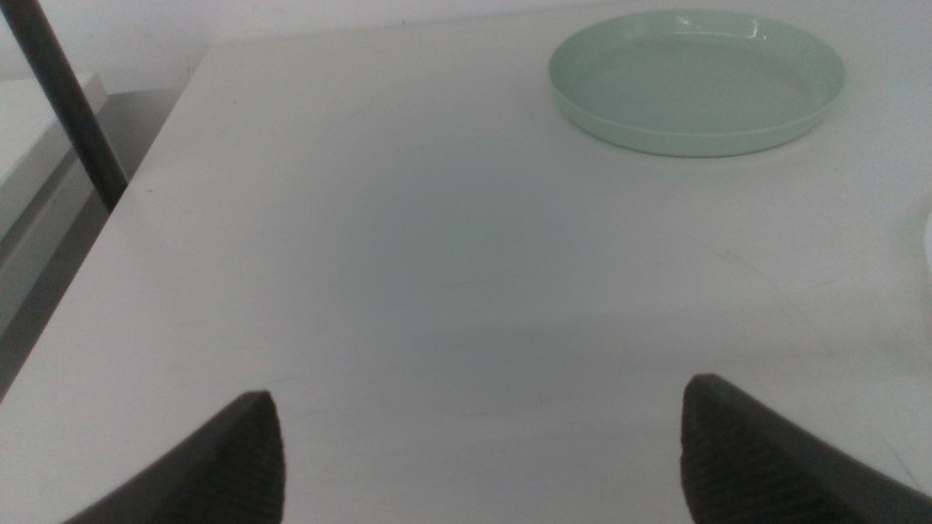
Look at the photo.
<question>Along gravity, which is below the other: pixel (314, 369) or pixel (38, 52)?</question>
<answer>pixel (314, 369)</answer>
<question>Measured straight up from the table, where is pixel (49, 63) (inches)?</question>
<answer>3.3 in</answer>
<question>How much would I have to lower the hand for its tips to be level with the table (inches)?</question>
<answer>4.3 in</answer>
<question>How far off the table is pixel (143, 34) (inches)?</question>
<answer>0.8 in</answer>
